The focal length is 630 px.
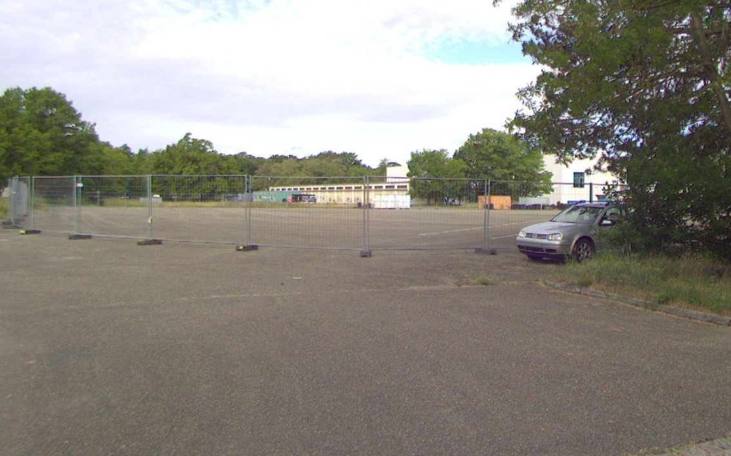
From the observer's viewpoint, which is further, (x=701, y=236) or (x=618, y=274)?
(x=701, y=236)

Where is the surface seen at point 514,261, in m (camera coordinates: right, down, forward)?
(3.49, 0.74, 14.72)

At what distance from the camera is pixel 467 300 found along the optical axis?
9.20 m

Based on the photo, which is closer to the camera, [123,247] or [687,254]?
[687,254]

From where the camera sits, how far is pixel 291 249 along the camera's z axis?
54.3 feet

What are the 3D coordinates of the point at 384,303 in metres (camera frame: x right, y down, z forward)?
(0.28, 1.01, 8.95)

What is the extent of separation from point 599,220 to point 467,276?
192 inches

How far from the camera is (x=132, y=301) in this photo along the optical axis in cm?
885

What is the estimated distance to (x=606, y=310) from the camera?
8.63 meters

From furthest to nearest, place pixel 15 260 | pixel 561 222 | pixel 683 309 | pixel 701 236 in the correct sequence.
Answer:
pixel 561 222 → pixel 15 260 → pixel 701 236 → pixel 683 309

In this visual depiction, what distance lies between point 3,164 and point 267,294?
69.0 metres

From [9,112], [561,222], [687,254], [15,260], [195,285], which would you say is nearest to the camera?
[195,285]

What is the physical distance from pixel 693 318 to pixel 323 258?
8395mm

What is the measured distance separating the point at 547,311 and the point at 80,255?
10994mm

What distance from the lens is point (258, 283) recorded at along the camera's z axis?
10.8m

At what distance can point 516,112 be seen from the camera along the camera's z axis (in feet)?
40.3

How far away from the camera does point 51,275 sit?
11365 millimetres

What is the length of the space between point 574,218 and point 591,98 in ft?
10.2

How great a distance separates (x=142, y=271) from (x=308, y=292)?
3933 mm

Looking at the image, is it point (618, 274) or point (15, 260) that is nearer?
point (618, 274)

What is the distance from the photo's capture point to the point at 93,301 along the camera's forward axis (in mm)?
8840

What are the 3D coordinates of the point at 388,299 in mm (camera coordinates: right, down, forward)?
(339, 990, 9237)

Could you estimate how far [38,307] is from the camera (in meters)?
8.41
